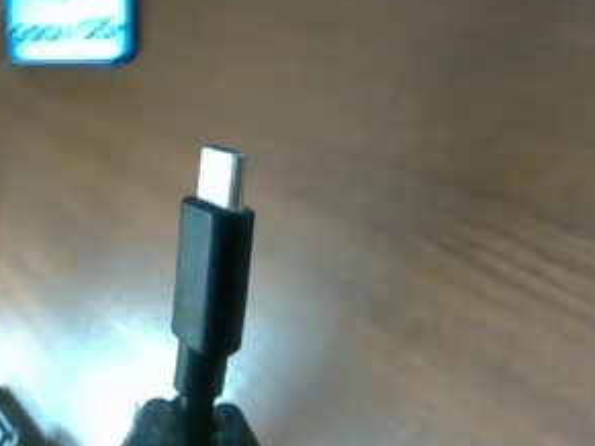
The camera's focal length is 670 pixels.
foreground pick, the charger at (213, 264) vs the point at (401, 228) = charger at (213, 264)
